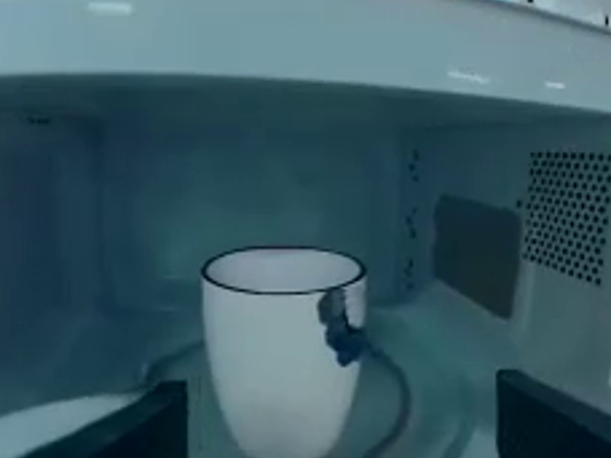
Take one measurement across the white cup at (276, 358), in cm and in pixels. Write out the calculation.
Physical size ≈ 7.0 cm
Endpoints: (207, 358), (363, 358)
Size in pixels = 363 - 207 = 156 px
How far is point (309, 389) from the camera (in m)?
0.163
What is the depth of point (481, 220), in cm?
27.7
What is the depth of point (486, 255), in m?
0.269
